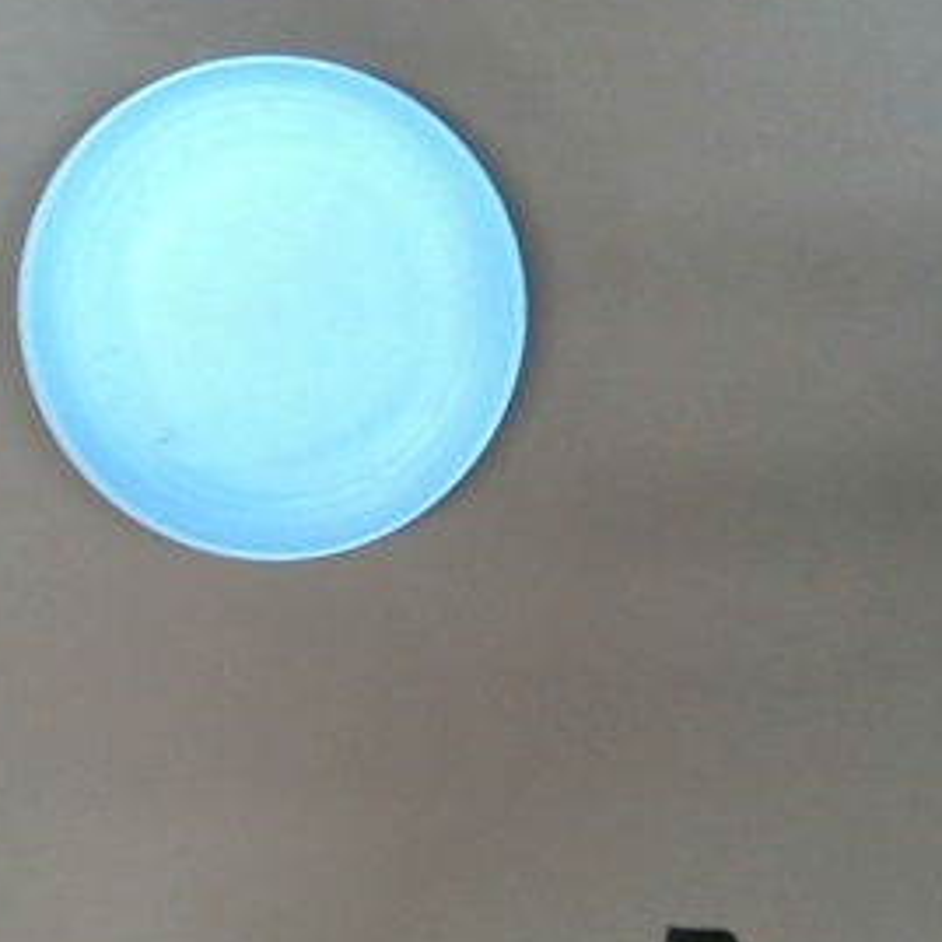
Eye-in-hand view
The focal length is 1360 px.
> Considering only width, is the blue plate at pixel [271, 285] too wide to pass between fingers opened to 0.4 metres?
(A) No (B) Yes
(A) No
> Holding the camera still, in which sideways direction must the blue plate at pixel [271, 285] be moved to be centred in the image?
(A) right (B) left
(A) right
